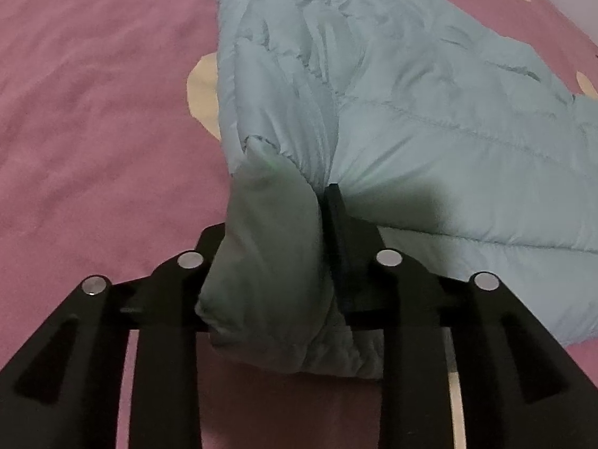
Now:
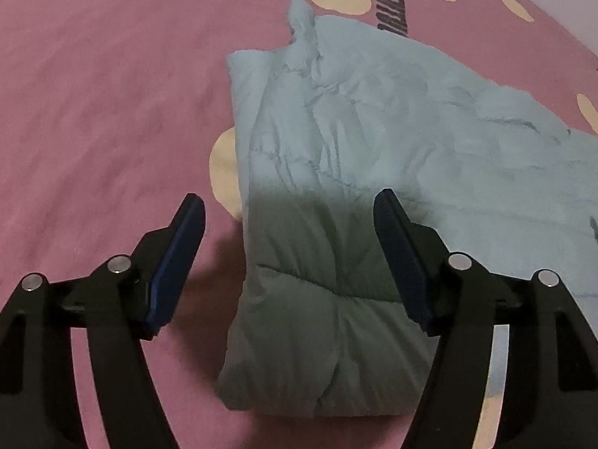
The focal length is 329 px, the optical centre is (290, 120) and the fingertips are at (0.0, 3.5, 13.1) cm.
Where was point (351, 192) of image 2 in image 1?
[338, 99]
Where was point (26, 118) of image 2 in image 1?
[2, 46]
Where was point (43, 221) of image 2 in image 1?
[1, 136]
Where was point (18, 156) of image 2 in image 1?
out of view
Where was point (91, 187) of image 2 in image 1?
[54, 103]
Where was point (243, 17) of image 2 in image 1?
out of view
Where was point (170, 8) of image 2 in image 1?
out of view
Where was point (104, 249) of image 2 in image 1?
[60, 165]
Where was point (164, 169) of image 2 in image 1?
[135, 87]
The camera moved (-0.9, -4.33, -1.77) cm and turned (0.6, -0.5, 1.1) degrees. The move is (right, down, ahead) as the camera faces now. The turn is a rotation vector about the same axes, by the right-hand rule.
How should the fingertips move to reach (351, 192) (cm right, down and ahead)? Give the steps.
Match in image 1: (338, 99)
Lens distortion: small
Corrected for the turn = (338, 99) rotated by (-0.6, 0.5, -1.1) degrees = (341, 101)
Disparity in y = 101 − 192 = -91 px
Pixels from centre = 101 − 120 = -19 px
Depth = (focal length × move down − pixels from centre × move ahead) ÷ disparity = (329 × (-4.33) − (-19) × (-1.77)) ÷ (-91) = (-1424.57 − 33.63) ÷ (-91) = -1458.2 ÷ (-91) = 16.0 cm
Right of the camera = (x − centre x) × depth ÷ focal length = (351 − 290) × 16.0 ÷ 329 = 3.0 cm
Down from the camera = (y − centre y) × depth ÷ focal length = (192 − 120) × 16.0 ÷ 329 = 3.5 cm
From the fingertips = (right, down, depth) − fingertips = (3.0, 3.5, 16.0) − (0.0, 3.5, 13.1) = (3.0, 0.0, 2.9) cm
Between the fingers? no
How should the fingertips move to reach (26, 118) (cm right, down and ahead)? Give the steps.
Match in image 1: (2, 46)
Lens distortion: too large to triangulate
Estimated depth ≈ 17.1 cm
Right of the camera ≈ -18.0 cm
Down from the camera ≈ -0.2 cm
From the fingertips = (right, down, depth) − fingertips = (-18.0, -0.2, 17.1) − (0.0, 3.5, 13.1) = (-18.0, -3.7, 4.0) cm
Between the fingers? no
